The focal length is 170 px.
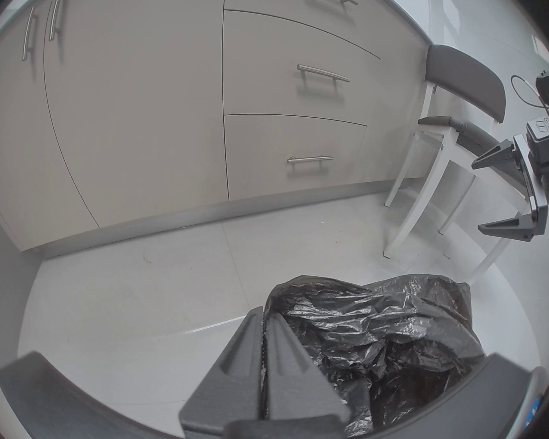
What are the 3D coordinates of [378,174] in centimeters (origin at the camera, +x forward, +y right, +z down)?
(66.4, 45.7, -20.0)

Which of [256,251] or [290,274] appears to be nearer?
[290,274]

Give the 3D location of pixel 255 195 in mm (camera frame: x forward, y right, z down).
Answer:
(475, -53, -70)

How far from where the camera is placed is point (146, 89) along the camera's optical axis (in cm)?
20.8

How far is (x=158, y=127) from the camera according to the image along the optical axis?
263 millimetres

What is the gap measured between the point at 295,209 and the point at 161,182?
1.521 feet

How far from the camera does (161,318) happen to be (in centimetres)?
28.2

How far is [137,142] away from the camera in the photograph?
258 mm

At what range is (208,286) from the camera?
36.3cm

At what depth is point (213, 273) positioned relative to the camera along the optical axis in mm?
393

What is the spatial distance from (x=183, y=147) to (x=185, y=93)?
11.1cm

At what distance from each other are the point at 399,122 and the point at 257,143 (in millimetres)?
588

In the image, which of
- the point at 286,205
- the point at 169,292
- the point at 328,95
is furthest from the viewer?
the point at 286,205

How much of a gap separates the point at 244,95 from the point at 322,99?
20.3cm

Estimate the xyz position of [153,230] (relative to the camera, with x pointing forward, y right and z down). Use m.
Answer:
(0.454, -0.385, 0.033)

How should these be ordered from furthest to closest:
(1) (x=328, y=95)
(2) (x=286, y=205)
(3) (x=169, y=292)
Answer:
(2) (x=286, y=205) → (1) (x=328, y=95) → (3) (x=169, y=292)

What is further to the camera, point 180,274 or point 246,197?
point 246,197

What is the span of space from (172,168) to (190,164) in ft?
0.14

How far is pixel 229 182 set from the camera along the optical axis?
41.4 centimetres

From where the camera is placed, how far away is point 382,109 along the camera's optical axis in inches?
17.89

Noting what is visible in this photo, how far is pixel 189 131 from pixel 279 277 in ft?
1.29

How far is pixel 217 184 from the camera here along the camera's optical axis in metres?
0.40

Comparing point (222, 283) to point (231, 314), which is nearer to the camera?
point (231, 314)
